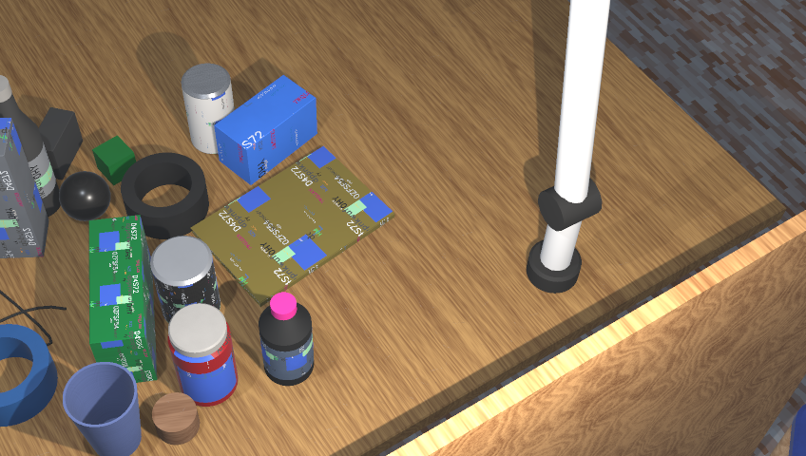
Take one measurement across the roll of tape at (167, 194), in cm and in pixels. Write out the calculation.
Actual span: about 10.7 cm
Edges: (124, 205), (205, 186)
Apparent span = sqrt((205 - 124)^2 + (205 - 186)^2) = 83 px
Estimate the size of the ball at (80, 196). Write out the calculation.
Actual span: about 6.5 cm
Edges: (59, 196), (110, 196)
Apparent span = 110 - 59 = 51 px
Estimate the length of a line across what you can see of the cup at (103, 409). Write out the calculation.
Actual span: about 8.2 cm
Edges: (66, 413), (138, 406)
Apparent span = sqrt((138 - 66)^2 + (413 - 406)^2) = 72 px
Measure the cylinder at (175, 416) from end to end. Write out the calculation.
Actual span: about 6.0 cm
Edges: (168, 393), (183, 442)
Apparent span = sqrt((183 - 168)^2 + (442 - 393)^2) = 51 px
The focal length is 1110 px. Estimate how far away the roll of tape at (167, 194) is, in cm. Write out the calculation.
Distance from the camera = focal length * actual span / apparent span = 1110 * 10.7 / 83 = 143.1 cm
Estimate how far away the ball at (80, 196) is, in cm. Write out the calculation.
Distance from the camera = focal length * actual span / apparent span = 1110 * 6.5 / 51 = 141.5 cm
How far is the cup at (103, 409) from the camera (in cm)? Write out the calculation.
Distance from the camera = focal length * actual span / apparent span = 1110 * 8.2 / 72 = 126.4 cm
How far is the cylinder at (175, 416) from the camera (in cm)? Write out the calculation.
Distance from the camera = focal length * actual span / apparent span = 1110 * 6.0 / 51 = 130.6 cm
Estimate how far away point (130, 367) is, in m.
1.328
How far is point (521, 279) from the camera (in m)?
1.470
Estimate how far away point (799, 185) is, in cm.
246.1
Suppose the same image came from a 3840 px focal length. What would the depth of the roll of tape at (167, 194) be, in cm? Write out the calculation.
Distance from the camera = focal length * actual span / apparent span = 3840 * 10.7 / 83 = 495.0 cm
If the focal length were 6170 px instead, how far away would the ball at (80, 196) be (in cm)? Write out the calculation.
Distance from the camera = focal length * actual span / apparent span = 6170 * 6.5 / 51 = 786.4 cm
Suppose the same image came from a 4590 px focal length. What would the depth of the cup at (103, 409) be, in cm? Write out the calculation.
Distance from the camera = focal length * actual span / apparent span = 4590 * 8.2 / 72 = 522.8 cm
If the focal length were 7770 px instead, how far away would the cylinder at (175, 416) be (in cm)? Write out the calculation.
Distance from the camera = focal length * actual span / apparent span = 7770 * 6.0 / 51 = 914.1 cm
